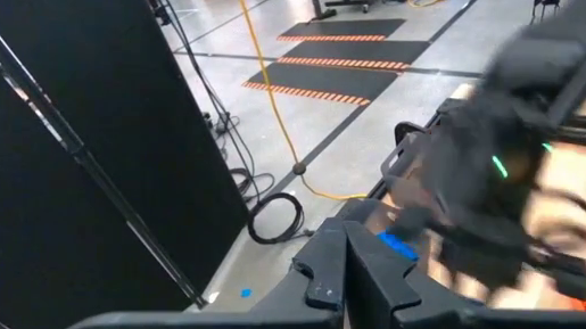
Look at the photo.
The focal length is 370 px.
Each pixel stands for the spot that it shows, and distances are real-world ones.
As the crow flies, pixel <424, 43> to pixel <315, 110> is 49.9 inches.
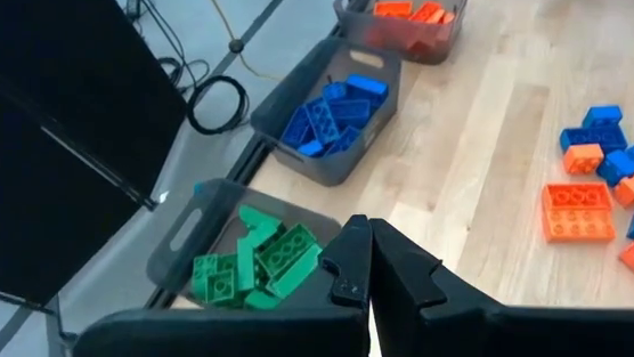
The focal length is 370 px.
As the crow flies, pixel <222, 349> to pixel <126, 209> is 68.8 inches.
